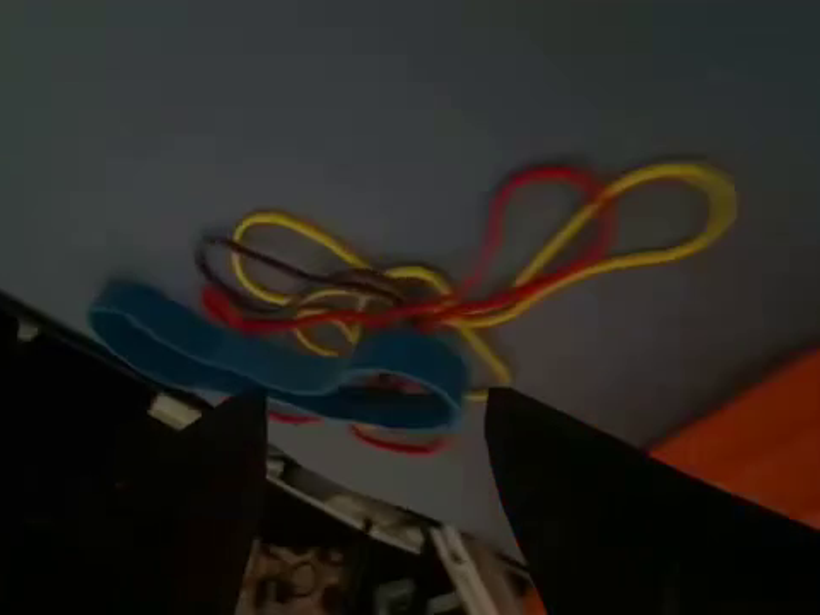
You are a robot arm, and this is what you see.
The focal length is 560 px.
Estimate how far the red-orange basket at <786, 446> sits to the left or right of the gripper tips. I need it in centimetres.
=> 10.5 centimetres to the right
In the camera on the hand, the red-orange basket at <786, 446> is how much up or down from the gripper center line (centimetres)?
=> 2.5 centimetres down
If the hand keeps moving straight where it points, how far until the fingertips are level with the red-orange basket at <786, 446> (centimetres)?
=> 2.2 centimetres
